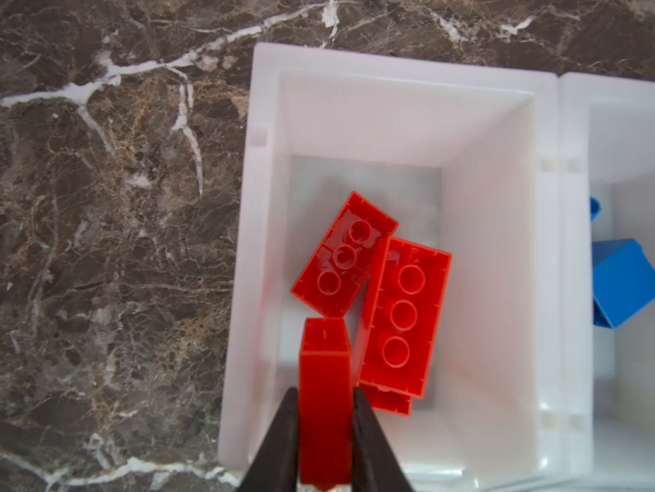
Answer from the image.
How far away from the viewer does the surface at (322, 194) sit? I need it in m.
0.179 m
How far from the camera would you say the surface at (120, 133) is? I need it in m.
0.176 m
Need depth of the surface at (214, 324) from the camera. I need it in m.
0.171 m
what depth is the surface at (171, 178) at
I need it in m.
0.176 m
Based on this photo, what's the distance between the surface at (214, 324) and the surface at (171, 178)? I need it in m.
0.091 m
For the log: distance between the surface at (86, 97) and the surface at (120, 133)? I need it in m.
0.032 m
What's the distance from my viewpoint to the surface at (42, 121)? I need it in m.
0.173 m
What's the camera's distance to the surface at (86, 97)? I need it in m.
0.176 m
